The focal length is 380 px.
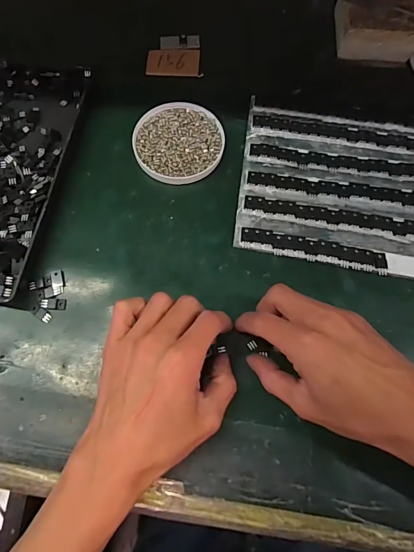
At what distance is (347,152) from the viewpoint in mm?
407

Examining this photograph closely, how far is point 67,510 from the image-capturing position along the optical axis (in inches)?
10.71

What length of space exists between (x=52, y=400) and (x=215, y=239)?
0.667ft

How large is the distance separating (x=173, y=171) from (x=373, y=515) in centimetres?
32.9

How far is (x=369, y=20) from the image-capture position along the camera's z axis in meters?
0.42

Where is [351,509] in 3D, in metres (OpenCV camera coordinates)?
(0.104, 0.168, 0.317)

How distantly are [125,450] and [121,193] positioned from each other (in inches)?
9.27

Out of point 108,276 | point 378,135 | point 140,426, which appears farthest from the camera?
point 378,135

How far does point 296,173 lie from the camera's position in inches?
15.28

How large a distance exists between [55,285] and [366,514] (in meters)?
0.31

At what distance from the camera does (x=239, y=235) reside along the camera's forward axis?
36.7cm

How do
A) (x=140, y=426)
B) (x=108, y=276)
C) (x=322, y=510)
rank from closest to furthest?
1. (x=140, y=426)
2. (x=322, y=510)
3. (x=108, y=276)

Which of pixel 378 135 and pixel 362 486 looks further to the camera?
pixel 378 135

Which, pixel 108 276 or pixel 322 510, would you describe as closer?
pixel 322 510

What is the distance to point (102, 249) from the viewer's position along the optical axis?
1.198ft

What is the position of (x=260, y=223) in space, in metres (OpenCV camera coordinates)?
(0.052, -0.054, 0.375)

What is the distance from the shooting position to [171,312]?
0.30 metres

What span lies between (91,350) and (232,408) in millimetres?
131

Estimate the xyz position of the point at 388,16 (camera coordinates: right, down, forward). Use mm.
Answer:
(215, -308, 425)

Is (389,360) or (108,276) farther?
(108,276)

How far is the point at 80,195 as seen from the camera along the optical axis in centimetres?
37.8

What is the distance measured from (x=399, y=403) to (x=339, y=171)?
0.741 feet

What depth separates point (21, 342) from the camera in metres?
0.34
